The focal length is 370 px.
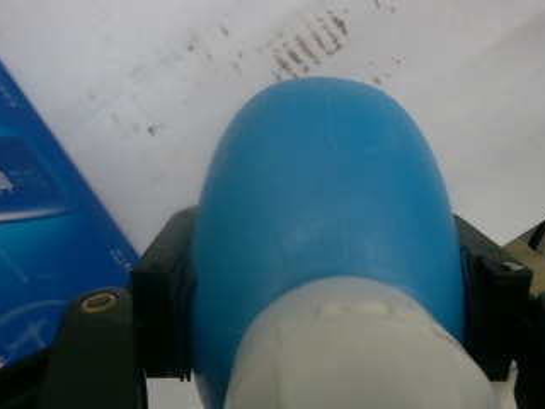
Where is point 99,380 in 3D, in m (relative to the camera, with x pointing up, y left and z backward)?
(-0.026, 0.025, -0.054)

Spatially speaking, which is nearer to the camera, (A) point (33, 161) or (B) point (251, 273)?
(B) point (251, 273)

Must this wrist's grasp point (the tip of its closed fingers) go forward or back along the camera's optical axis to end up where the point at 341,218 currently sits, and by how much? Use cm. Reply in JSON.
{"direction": "back", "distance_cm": 3.8}

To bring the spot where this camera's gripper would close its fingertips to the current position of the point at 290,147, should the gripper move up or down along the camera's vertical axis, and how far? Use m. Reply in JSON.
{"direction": "up", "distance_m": 0.020}

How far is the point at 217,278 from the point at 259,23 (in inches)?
11.09

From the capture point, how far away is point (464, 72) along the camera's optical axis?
0.31m

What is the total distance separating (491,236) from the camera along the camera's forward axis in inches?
12.88

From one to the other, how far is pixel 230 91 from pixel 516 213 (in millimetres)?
273

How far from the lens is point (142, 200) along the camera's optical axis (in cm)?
32.8

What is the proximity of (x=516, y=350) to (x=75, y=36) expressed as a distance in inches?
14.25

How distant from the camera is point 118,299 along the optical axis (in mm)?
73

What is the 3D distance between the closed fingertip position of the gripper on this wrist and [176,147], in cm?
23.5

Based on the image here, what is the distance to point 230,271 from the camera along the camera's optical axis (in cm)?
7.6

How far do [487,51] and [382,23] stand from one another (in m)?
0.09

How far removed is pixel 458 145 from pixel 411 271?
11.14 inches

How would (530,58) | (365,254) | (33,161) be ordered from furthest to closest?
(530,58), (33,161), (365,254)

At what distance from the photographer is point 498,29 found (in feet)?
0.99

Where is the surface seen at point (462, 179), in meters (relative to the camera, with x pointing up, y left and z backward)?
(0.022, -0.166, -0.320)

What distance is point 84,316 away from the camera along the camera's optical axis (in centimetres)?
6.7

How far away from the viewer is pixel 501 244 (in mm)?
328

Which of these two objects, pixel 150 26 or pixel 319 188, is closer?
pixel 319 188

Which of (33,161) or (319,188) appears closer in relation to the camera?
(319,188)

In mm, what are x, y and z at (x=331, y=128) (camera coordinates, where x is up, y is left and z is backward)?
(17, -13, -84)

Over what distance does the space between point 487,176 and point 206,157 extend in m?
0.25

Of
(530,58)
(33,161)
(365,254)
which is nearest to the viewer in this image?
(365,254)

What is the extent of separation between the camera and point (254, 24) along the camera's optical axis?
306mm

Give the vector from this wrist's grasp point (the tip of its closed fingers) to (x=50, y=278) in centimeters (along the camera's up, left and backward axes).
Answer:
(-3.7, 14.6, -11.1)
